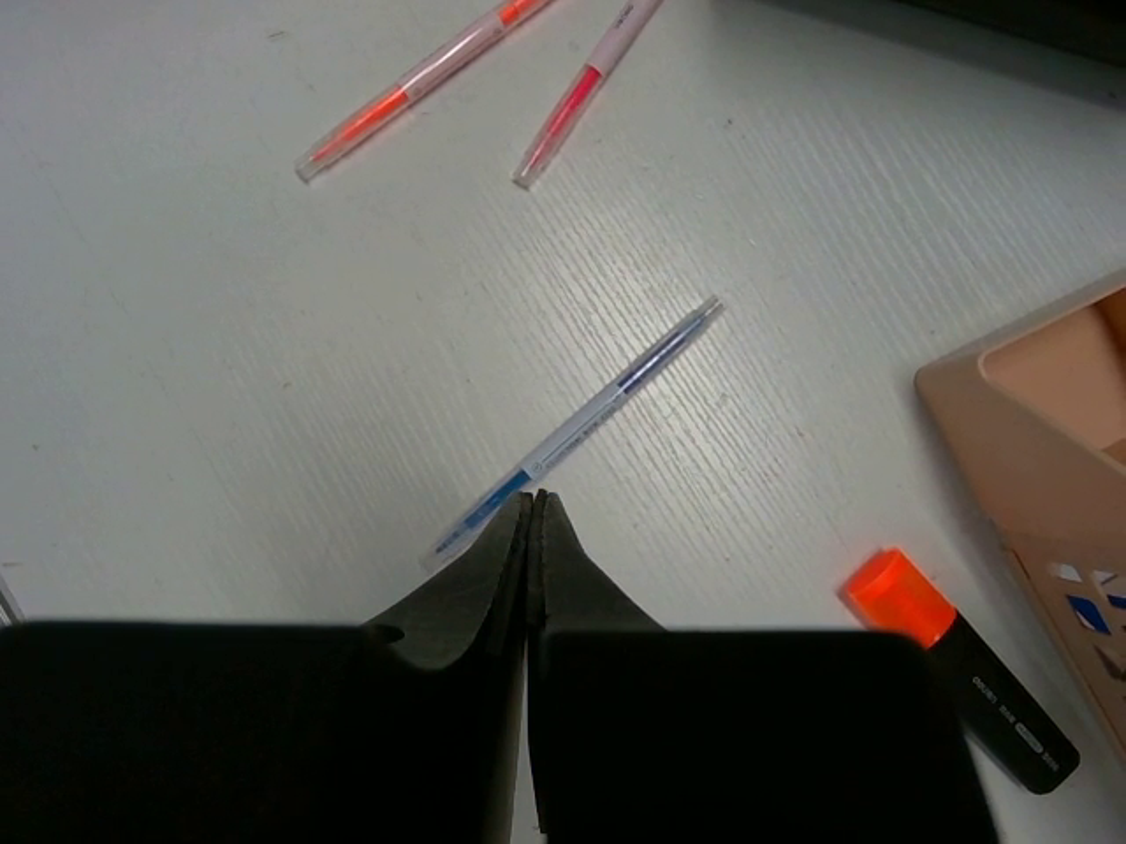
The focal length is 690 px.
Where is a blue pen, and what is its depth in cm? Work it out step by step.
Pixel: (643, 370)
Edges: (424, 568), (717, 299)
Apparent size = sqrt((717 - 424)^2 + (568 - 299)^2) = 398 px
Actual size: about 15.5 cm
Depth = focal length * actual size / apparent size = 690 * 15.5 / 398 = 26.9 cm
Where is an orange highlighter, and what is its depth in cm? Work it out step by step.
Pixel: (889, 593)
Edges: (864, 565), (1064, 778)
Apparent size = sqrt((1064 - 864)^2 + (778 - 565)^2) = 292 px
Actual size: about 10.5 cm
Depth = focal length * actual size / apparent size = 690 * 10.5 / 292 = 24.8 cm
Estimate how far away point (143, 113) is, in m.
0.278
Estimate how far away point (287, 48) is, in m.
0.279
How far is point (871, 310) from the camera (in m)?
0.273
